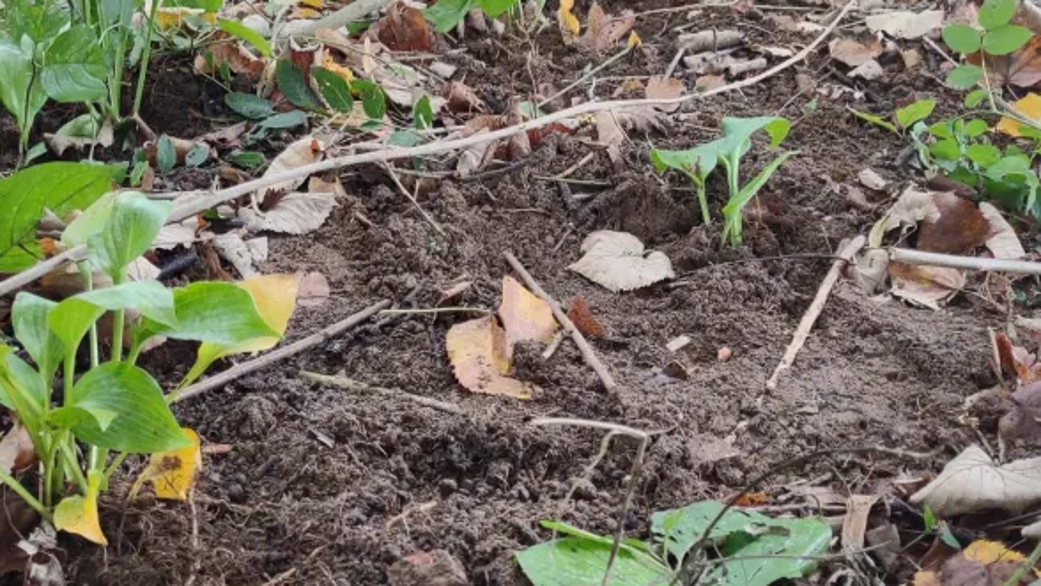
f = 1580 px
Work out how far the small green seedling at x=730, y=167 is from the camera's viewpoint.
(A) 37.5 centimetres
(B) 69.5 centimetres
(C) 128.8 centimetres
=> (C) 128.8 centimetres
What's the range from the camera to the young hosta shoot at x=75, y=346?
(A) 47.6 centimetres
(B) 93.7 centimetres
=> (B) 93.7 centimetres
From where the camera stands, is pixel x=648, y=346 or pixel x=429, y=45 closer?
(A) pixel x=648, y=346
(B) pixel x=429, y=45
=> (A) pixel x=648, y=346
